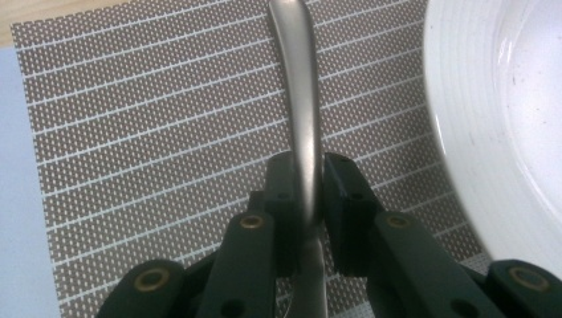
Q: Determine the distance from pixel (314, 93) to pixel (414, 61). Measure in m. Answer in JSON.
A: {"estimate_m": 0.055}
Q: Guess how far pixel (314, 93) is from the lens. Measure in m. Answer in JSON.
A: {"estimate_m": 0.104}
Q: Say the depth of pixel (412, 35). Measure in m. Answer in JSON.
A: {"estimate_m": 0.129}
